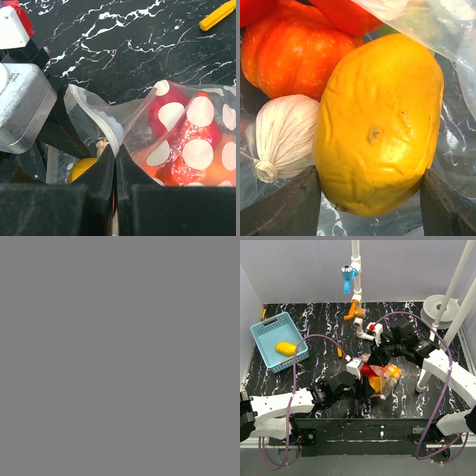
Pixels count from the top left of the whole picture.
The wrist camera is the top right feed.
the yellow oblong fake fruit at column 377, row 126 len - 8.0 cm.
camera-nearest of the white garlic bulb at column 285, row 133 and the yellow oblong fake fruit at column 377, row 126 - The yellow oblong fake fruit.
required jaw opening for the yellow oblong fake fruit at column 377, row 126 - 5.2 cm.
